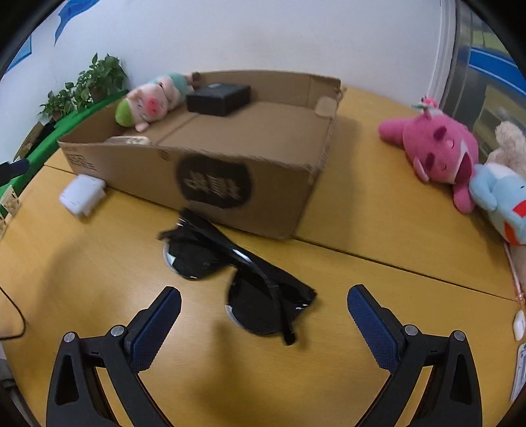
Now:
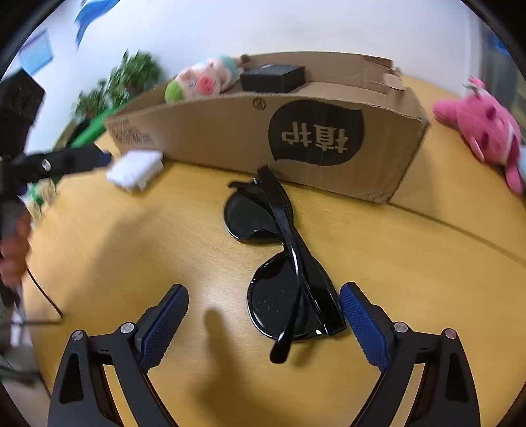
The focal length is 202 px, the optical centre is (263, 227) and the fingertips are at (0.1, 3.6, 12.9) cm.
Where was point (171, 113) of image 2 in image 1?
[105, 151]
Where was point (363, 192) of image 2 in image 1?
[265, 231]
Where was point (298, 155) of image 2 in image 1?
[203, 198]
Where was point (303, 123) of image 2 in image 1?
[198, 173]
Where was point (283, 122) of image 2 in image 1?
[184, 171]
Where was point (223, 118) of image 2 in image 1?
[139, 164]
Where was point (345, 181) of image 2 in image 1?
[246, 221]
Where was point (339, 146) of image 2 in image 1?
[231, 193]
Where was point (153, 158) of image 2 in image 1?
[96, 187]
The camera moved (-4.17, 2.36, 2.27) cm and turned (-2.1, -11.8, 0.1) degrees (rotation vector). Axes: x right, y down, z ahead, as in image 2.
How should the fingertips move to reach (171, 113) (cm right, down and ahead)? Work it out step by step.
Match in image 1: (105, 151)
Lens distortion: large, but it has little effect on this depth
Corrected for the turn = (105, 151) rotated by (2.1, 11.8, -0.1) degrees = (162, 153)
Parallax in y = 153 - 113 = 40 px
Pixels from centre = 153 - 227 = -74 px
Depth = (focal length * move down - pixels from centre * move ahead) / parallax = (202 * 2.36 - (-74) * 2.27) / 40 = (476.72 - (-167.98)) / 40 = 644.7 / 40 = 16.1 cm
Right of the camera ~ -9.0 cm
Down from the camera ~ -11.2 cm
Offset = (right, down, depth) - fingertips = (-9.0, -11.2, 16.1) - (0.1, 3.6, 12.9) = (-9.1, -14.8, 3.2) cm
Between the fingers? no
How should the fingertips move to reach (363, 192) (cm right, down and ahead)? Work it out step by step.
Match in image 1: (265, 231)
Lens distortion: too large to triangulate
Depth by eye ~ 14.0 cm
Right of the camera ~ 7.7 cm
Down from the camera ~ -2.7 cm
Offset = (right, down, depth) - fingertips = (7.7, -2.7, 14.0) - (0.1, 3.6, 12.9) = (7.6, -6.3, 1.1) cm
Between the fingers? no
